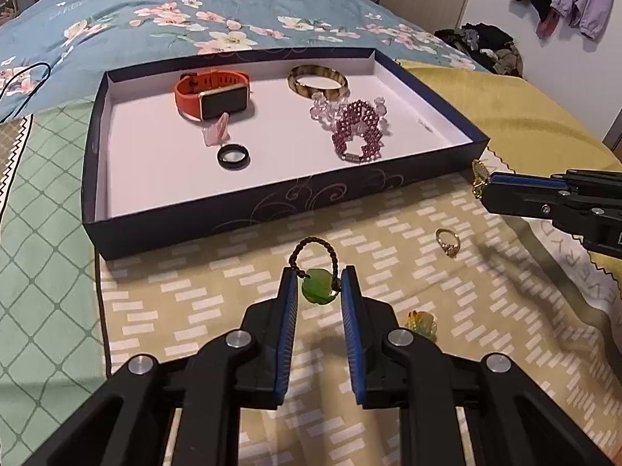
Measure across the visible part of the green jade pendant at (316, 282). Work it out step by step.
True size ~ 1.5 cm
Edges: (312, 269), (323, 304)
Apparent size = sqrt((323 - 312)**2 + (304 - 269)**2) = 37 px
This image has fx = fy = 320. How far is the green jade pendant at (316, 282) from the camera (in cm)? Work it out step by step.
Distance from the camera = focal length * true size / apparent size = 320 * 1.5 / 37 = 13.0 cm
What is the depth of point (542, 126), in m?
0.376
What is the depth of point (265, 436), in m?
0.107
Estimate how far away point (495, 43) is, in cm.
142.8
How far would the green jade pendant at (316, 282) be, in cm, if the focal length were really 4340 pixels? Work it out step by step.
Distance from the camera = focal length * true size / apparent size = 4340 * 1.5 / 37 = 175.9 cm
